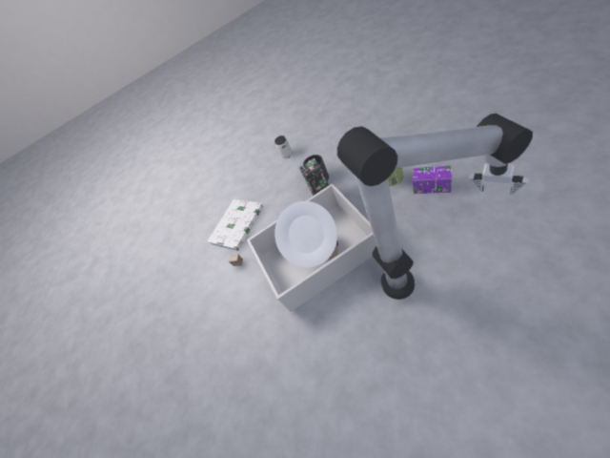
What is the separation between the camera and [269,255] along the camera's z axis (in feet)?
4.209

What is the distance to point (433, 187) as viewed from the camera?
1170 mm

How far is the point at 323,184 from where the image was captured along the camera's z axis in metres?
1.278

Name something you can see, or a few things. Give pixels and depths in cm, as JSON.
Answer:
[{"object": "box", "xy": [314, 176], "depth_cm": 122.9}, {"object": "plate", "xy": [306, 234], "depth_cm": 110.1}, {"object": "book", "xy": [235, 224], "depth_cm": 142.0}]

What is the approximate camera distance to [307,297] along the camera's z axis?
1.098 m

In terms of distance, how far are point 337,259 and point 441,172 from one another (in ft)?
1.677

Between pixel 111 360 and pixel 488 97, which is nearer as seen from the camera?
pixel 111 360

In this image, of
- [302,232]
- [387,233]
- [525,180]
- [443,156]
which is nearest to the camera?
[443,156]

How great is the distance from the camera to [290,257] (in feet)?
3.674

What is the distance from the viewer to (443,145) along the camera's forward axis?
61.1 centimetres

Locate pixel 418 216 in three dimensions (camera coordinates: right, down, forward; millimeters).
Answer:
(423, -48, 1160)

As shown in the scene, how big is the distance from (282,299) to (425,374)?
0.473m

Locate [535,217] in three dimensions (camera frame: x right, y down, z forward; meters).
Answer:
(0.748, -0.039, 1.016)

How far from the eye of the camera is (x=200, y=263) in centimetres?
138.7

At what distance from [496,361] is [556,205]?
557 millimetres

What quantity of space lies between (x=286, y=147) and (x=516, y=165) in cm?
97.3

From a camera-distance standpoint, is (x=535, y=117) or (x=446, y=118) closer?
(x=535, y=117)

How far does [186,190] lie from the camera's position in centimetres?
174.2
